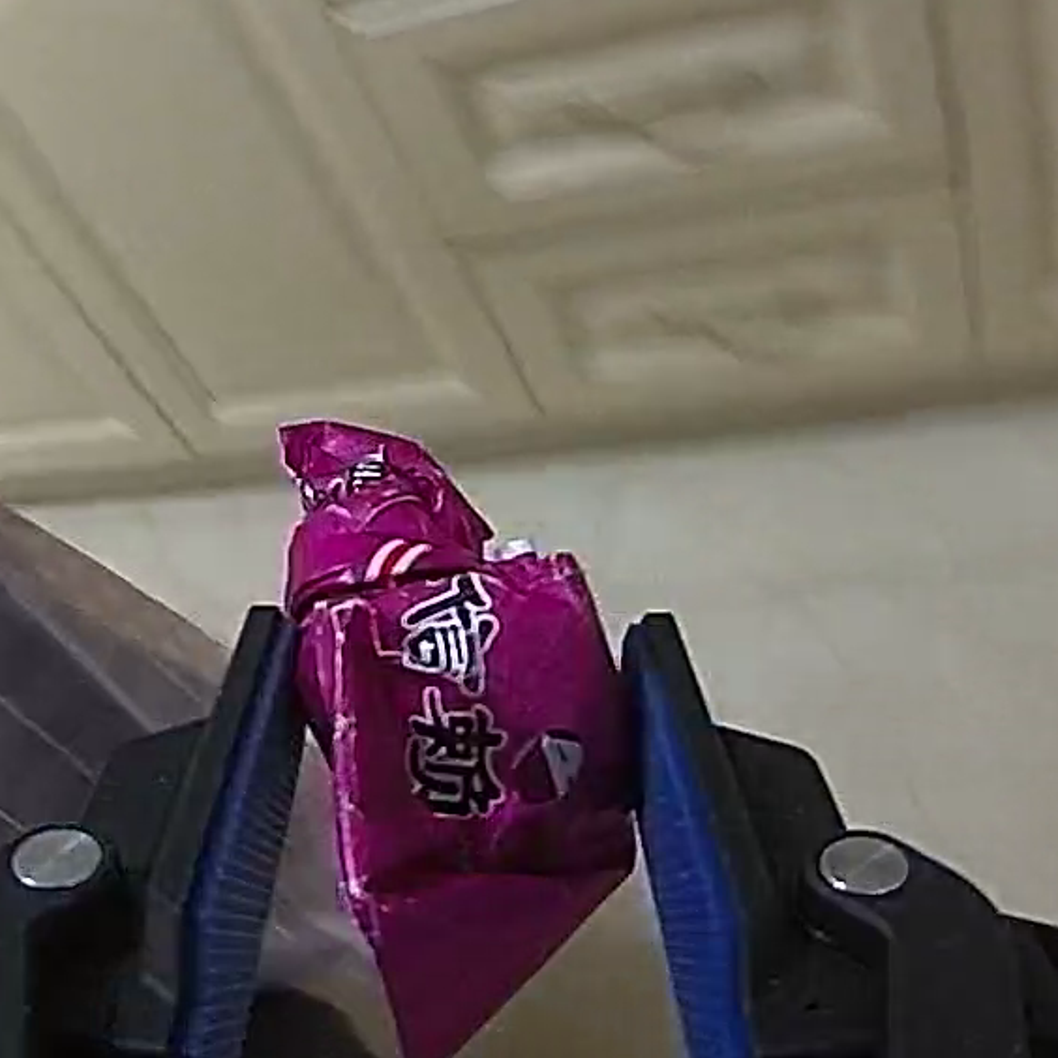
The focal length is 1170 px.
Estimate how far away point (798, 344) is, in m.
0.94
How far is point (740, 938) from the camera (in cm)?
7.3
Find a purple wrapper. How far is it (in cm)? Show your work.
Location: (460, 687)
Edge pixels: (330, 760), (622, 699)
Size in the image = sqrt((622 - 330)**2 + (760 - 699)**2) = 298 px
Physical size ~ 3.0 cm
Distance = focal length * physical size / size in the image = 1170 * 3.0 / 298 = 11.8 cm
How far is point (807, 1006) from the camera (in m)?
0.07
